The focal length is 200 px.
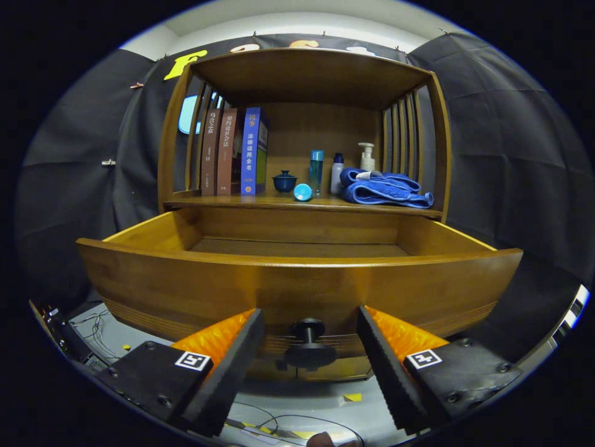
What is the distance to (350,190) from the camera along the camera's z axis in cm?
36.0

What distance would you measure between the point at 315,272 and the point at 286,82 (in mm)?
579

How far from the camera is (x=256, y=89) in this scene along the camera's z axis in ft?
1.55

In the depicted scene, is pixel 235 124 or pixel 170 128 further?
pixel 235 124

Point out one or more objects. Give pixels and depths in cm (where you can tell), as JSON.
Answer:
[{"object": "light blue round lid", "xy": [302, 192], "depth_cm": 37.4}, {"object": "blue folded towel", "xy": [384, 189], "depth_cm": 35.0}, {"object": "countertop", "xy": [255, 202], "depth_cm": 34.0}, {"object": "pump bottle", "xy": [367, 156], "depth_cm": 54.0}, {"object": "white bottle", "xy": [336, 174]}]

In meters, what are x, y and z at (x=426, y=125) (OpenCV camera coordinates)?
(0.663, -0.601, 0.786)

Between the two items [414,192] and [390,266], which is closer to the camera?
[390,266]

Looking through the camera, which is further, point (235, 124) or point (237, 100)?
point (237, 100)

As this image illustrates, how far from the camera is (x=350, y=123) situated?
1.988 ft

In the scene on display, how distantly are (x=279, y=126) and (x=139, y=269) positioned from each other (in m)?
0.65

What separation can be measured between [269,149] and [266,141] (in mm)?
41

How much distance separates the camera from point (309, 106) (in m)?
0.60

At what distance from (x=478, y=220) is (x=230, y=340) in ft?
3.12

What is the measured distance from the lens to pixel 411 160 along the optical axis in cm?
42.7

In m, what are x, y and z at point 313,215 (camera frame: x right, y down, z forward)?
(0.032, -0.018, 0.415)

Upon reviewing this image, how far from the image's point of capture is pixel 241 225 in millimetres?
422

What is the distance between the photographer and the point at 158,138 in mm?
878

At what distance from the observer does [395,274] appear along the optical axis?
5.41 inches
